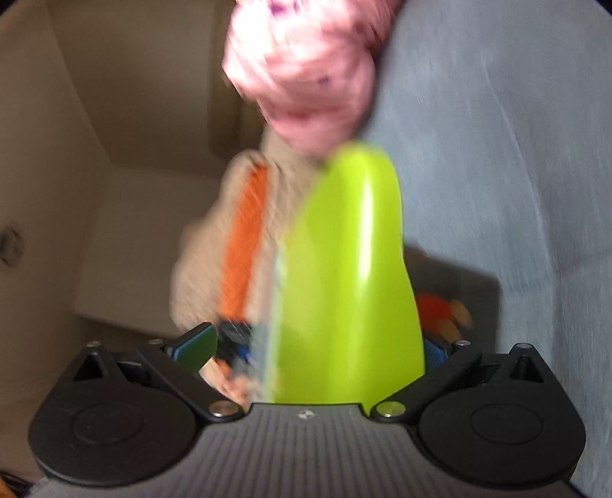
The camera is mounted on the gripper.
Looking at this photo, is pixel (82, 335) or pixel (463, 444) farther from where the picture was taken?
pixel (82, 335)
Tell me by how much pixel (187, 136) is farther from the camera than pixel (204, 431).
2.42m
does the camera sit more than 5m from pixel (157, 226)
no
Distance of pixel (157, 226) relative to pixel (82, 335)?
1.79m
